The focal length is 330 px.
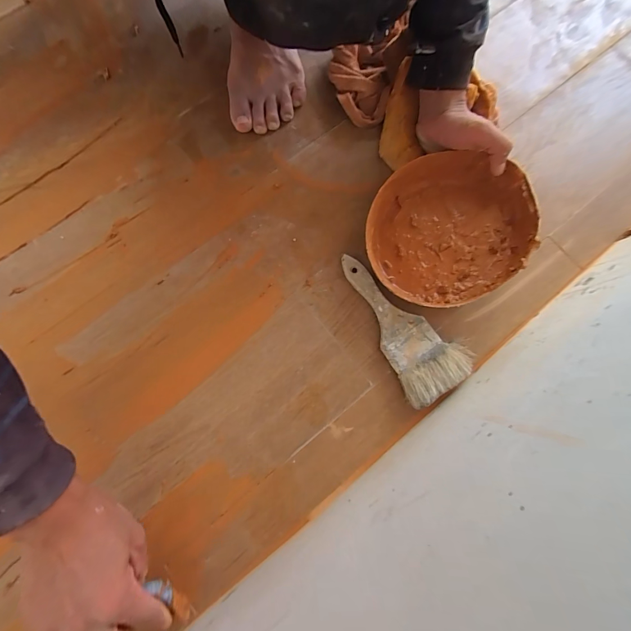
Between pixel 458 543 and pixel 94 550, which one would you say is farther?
pixel 94 550

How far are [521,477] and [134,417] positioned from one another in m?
0.384

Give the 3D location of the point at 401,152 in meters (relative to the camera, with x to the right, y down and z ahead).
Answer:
(0.110, -0.207, 0.414)

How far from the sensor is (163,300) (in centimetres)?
40.5

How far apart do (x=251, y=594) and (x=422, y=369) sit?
281 mm

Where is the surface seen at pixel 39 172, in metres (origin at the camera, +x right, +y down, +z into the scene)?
(-0.378, -0.196, 0.446)

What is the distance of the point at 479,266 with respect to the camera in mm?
388

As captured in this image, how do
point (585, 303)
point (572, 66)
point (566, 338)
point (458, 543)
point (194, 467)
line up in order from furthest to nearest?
point (572, 66) > point (194, 467) > point (585, 303) > point (566, 338) > point (458, 543)

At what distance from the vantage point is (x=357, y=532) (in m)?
0.261

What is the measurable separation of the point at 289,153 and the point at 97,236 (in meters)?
0.276

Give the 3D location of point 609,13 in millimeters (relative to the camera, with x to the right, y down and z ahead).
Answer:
(453, -466, 502)

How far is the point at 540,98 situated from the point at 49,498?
72.4 cm

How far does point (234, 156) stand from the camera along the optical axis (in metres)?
0.447

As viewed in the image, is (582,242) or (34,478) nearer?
(34,478)

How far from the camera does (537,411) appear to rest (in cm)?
22.6

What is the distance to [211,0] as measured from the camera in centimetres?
49.7

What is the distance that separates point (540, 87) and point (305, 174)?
1.198ft

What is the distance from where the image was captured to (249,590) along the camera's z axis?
319mm

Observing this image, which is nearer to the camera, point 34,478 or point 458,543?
point 458,543

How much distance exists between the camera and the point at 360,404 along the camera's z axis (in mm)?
387

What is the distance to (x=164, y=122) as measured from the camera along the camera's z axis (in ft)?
1.486

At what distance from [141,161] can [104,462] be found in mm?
384

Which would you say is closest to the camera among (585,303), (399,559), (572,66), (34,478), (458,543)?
(458,543)
